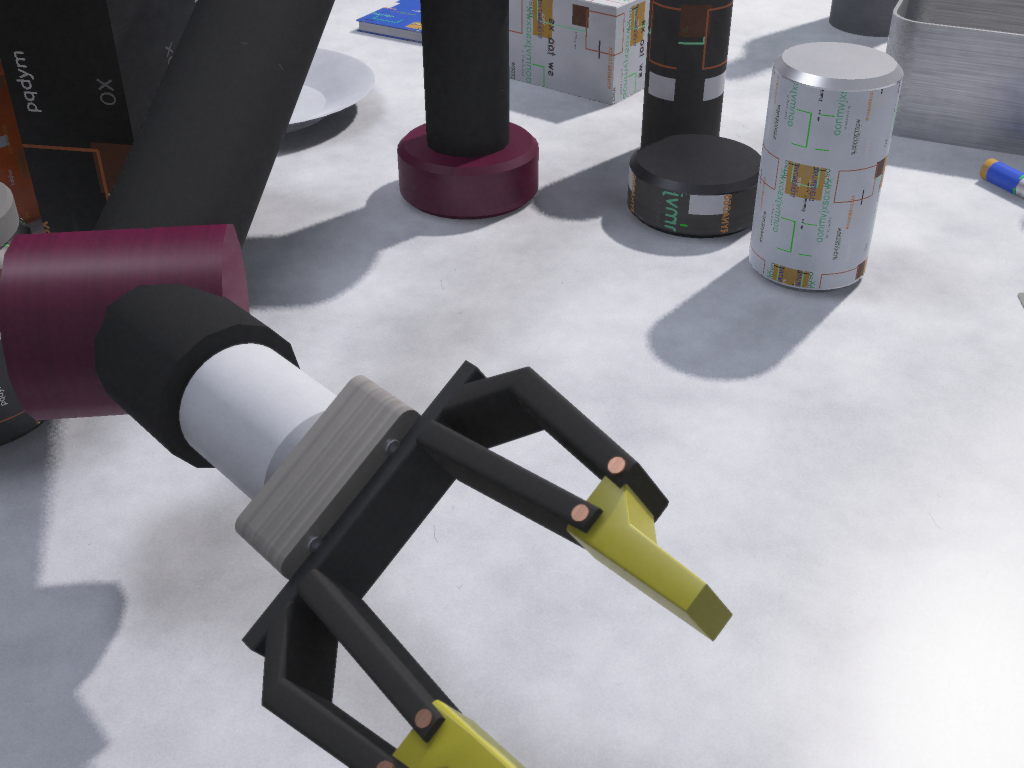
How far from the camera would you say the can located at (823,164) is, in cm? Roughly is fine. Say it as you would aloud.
Sixty centimetres
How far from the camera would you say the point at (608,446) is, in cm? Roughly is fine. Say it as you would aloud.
Twenty-nine centimetres
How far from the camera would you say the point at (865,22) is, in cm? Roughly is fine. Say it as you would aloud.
One hundred one centimetres
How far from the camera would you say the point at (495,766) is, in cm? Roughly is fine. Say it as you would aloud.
Twenty-seven centimetres
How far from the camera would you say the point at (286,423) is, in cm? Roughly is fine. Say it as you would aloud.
Thirty-four centimetres
